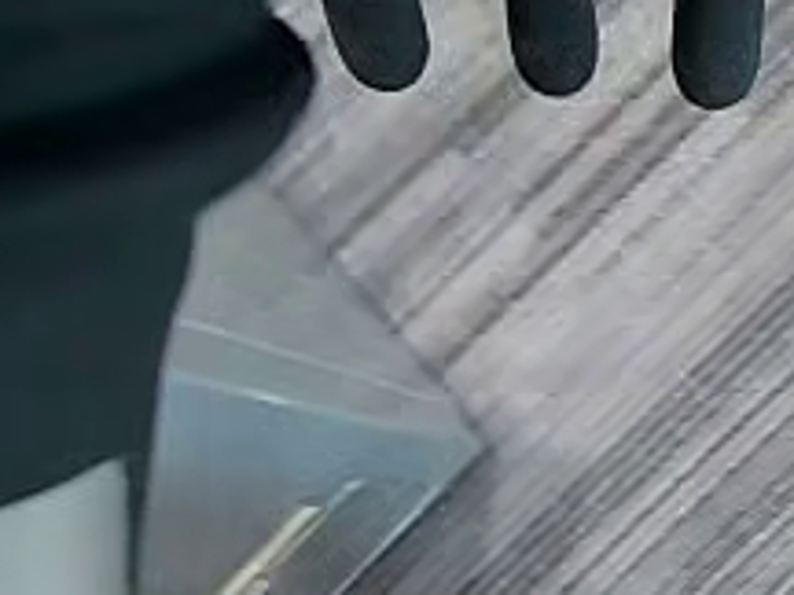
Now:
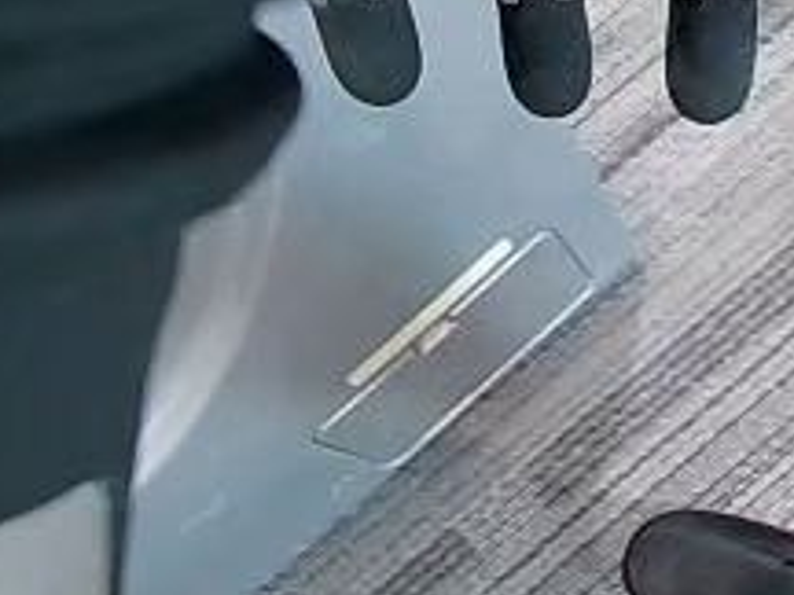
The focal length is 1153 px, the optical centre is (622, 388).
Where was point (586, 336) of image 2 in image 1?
[442, 524]
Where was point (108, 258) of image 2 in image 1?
on the gripper
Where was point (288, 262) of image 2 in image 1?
out of view
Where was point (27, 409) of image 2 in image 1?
on the gripper
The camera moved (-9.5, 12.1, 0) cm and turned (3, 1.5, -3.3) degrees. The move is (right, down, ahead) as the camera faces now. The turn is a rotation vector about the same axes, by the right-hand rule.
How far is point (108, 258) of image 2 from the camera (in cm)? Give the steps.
Same point in image 1: it moves with the camera, so can't triangulate
Depth ≈ 7.2 cm
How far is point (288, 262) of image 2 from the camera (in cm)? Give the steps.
Same point in image 1: out of view, so can't triangulate
Depth ≈ 35.2 cm
